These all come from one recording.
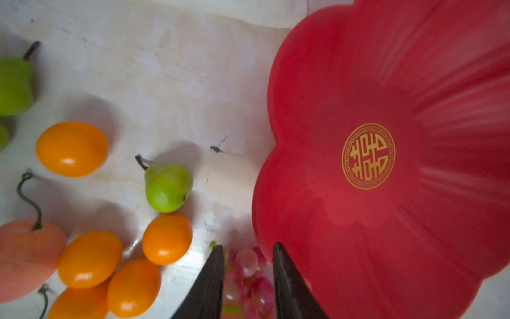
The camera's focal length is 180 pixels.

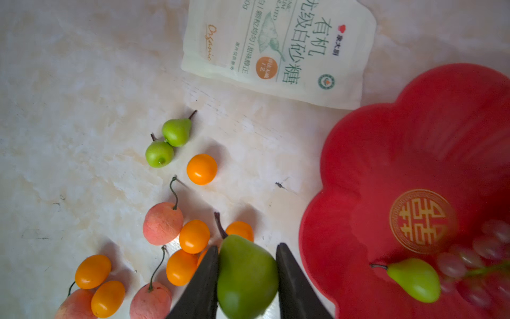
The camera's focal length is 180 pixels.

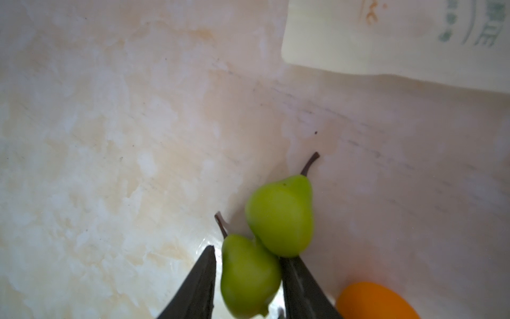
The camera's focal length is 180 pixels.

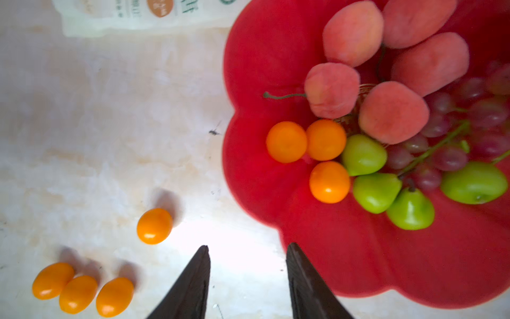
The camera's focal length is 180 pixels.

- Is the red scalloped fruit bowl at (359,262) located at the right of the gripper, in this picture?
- Yes.
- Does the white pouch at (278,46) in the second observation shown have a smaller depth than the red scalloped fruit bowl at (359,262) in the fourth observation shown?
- No.
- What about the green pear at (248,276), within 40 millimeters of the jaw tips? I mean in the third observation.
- Yes.
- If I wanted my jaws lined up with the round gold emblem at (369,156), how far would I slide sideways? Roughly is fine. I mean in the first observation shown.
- 118 millimeters right.
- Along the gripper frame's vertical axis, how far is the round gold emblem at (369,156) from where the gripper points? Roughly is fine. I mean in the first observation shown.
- 6 millimeters up.
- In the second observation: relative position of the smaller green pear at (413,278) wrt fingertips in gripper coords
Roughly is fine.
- 148 millimeters right; 77 millimeters down; 31 millimeters forward.
